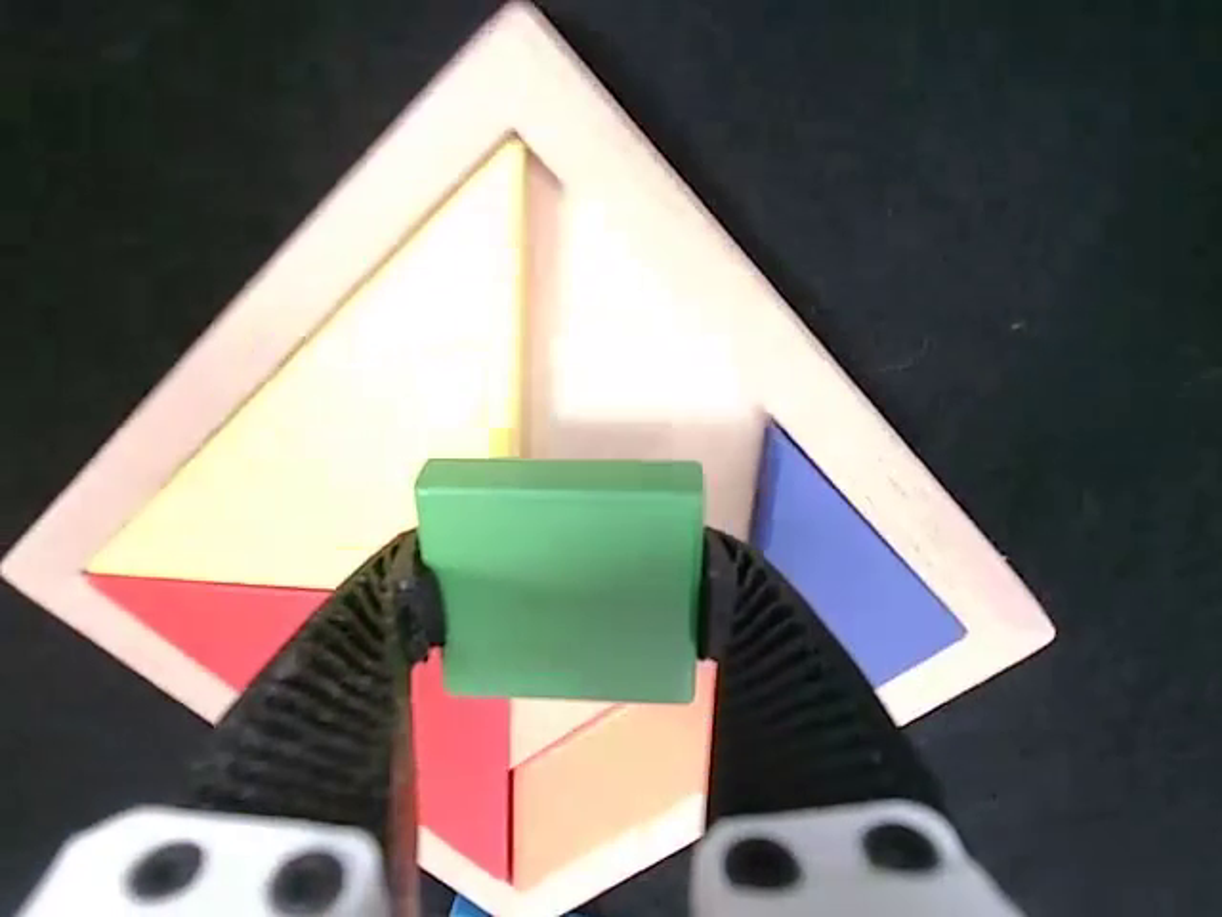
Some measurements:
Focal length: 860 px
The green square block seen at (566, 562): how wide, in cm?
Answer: 3.4 cm
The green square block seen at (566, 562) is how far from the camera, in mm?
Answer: 113 mm
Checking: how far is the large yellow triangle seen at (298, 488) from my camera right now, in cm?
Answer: 13.7 cm
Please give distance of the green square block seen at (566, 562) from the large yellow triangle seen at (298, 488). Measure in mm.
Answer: 51 mm
